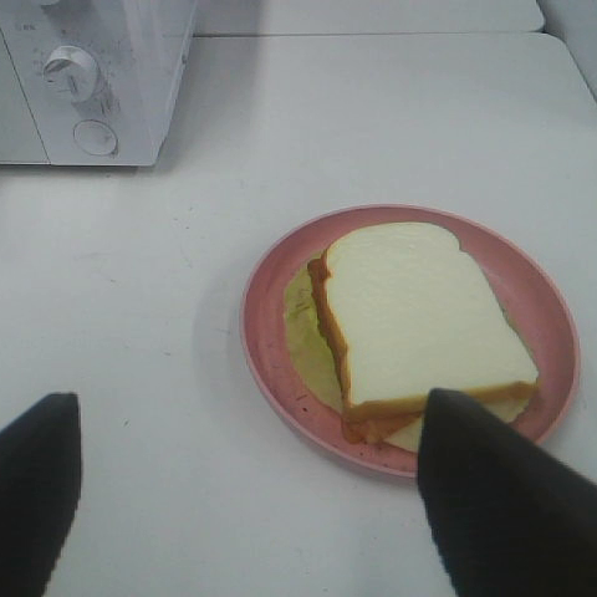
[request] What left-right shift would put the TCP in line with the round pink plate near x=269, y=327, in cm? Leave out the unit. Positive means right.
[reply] 1.9
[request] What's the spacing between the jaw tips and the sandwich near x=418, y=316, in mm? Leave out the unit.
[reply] 273
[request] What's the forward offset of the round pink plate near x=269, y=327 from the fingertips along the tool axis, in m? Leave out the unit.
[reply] 0.278
